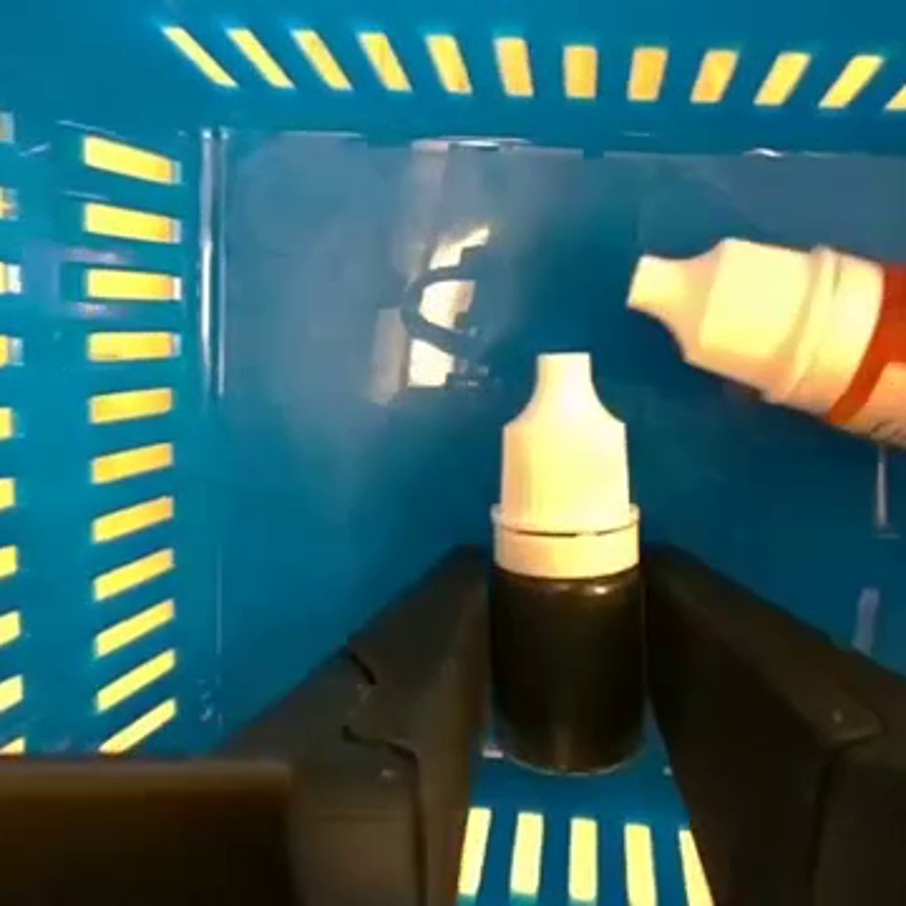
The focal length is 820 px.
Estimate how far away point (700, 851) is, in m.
0.085
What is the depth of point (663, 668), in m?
0.096
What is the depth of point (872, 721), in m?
0.061
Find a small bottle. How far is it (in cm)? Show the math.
Location: (567, 577)
Edges: (560, 355), (570, 770)
Span in the image = √((570 - 560)² + (770 - 355)²) = 415 px
Actual span ≈ 4.9 cm
Distance = focal length × actual span / span in the image = 820 × 4.9 / 415 = 9.7 cm
